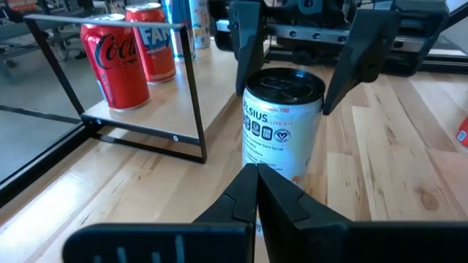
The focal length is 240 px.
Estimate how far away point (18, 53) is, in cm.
286.6
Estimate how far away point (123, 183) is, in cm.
30.0
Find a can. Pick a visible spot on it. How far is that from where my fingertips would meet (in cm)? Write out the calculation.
Where the fingertips would meet: at (257, 175), depth ≈ 11.0 cm
Can: at (107, 41), depth ≈ 29.4 cm
Forward = object depth - fingertip depth = 29.4 - 11.0 = 18.4 cm
Right of the fingertips ≈ -17.0 cm
Down from the fingertips ≈ -13.5 cm
Straight-line distance = √(forward² + right² + down²) = √(18.4² + (-17.0)² + (-13.5)²) = 28.5 cm
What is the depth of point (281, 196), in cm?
7.2
